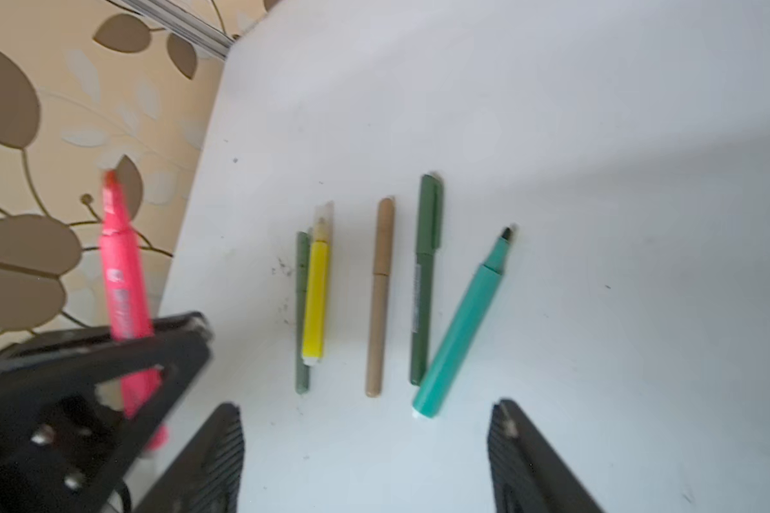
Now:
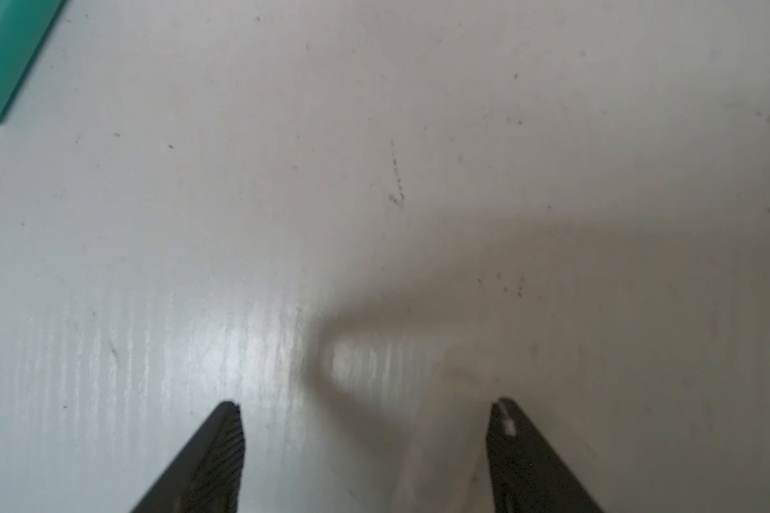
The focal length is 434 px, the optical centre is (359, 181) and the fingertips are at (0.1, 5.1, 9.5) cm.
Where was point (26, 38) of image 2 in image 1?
[452, 373]
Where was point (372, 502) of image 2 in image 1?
out of view
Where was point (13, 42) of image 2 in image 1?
[447, 376]
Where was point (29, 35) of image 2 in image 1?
[453, 372]
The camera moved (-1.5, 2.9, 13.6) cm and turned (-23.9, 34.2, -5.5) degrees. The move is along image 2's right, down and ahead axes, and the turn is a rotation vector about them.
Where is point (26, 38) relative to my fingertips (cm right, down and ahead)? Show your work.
In image 1: (452, 373)
Lens distortion: small
With the camera's turn undone = (452, 373) rotated by (23.9, -34.2, 5.5) degrees = (172, 176)
Parallax in x = 172 - 26 = 146 px
Pixels from centre = 172 - 359 = -187 px
Depth = (focal length * move right - pixels from centre * move ahead) / parallax = (434 * (-1.5) - (-187) * 13.6) / 146 = (-651 - (-2543.2)) / 146 = 1892.2 / 146 = 13.0 cm
Right of the camera ~ -10.0 cm
Down from the camera ~ -4.0 cm
Offset = (right, down, depth) - fingertips = (-10.0, -4.0, 13.0) - (0.1, 5.1, 9.5) = (-10.1, -9.1, 3.5) cm
Would the fingertips close on that exact spot? no
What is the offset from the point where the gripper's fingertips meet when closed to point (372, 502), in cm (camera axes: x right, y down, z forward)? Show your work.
In image 1: out of view, so can't triangulate
Depth ~ 11.3 cm
Right of the camera ~ 0.3 cm
Down from the camera ~ 7.8 cm
Offset = (right, down, depth) - fingertips = (0.3, 7.8, 11.3) - (0.1, 5.1, 9.5) = (0.2, 2.7, 1.8) cm
Would the fingertips close on that exact spot? no
